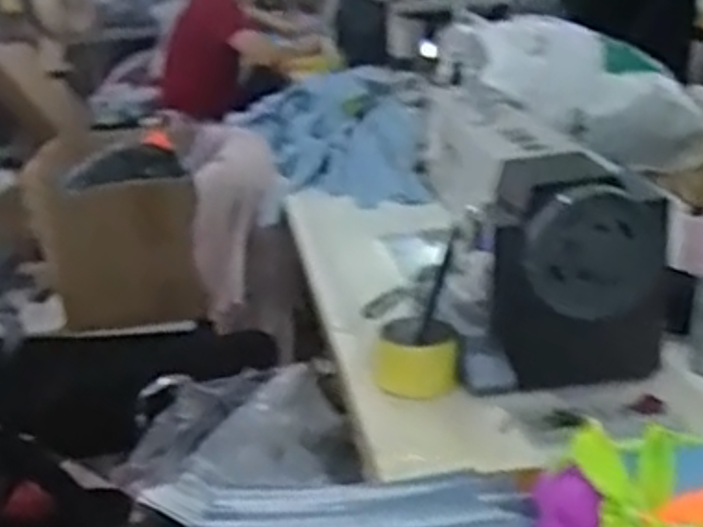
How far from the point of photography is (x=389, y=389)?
3.326ft

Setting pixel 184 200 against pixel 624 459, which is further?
pixel 184 200

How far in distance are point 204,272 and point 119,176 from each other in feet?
0.746

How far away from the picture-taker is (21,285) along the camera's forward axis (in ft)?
7.044

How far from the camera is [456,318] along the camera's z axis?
3.390ft

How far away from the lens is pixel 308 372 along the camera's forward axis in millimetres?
1173

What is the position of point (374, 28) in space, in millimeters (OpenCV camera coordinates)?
(61, -649, 2916)

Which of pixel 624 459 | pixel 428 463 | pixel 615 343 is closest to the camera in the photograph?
pixel 624 459

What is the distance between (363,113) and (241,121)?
0.280 meters

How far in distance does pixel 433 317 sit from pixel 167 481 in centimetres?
32.7

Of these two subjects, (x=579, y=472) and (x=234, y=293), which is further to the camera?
(x=234, y=293)

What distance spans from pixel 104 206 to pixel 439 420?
96.0cm

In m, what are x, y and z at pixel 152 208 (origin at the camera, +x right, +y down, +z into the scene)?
(-0.342, -0.095, 1.764)

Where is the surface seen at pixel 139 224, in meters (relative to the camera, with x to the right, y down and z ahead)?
(-0.365, -0.066, 1.767)

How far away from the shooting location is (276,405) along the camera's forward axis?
1.132 meters

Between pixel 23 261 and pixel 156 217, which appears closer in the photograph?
pixel 156 217

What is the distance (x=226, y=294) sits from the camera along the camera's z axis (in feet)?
5.963

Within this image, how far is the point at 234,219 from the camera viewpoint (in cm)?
178.0

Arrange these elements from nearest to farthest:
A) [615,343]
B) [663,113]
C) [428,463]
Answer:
[428,463] < [615,343] < [663,113]

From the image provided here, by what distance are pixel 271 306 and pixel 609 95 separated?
2.215 ft

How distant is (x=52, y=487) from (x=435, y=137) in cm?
62.0

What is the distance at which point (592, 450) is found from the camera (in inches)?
27.70

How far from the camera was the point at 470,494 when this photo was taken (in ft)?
2.693
